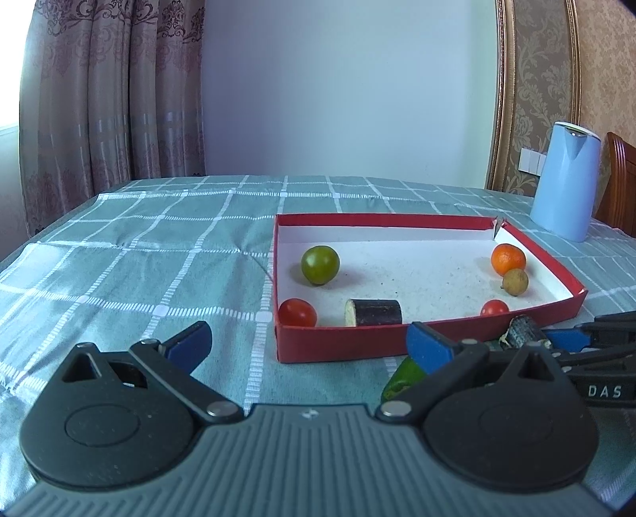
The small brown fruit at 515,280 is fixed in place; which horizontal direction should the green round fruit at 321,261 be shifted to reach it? Right.
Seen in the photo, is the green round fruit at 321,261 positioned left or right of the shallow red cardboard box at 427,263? Left.
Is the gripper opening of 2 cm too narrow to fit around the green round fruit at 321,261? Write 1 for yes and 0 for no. 1
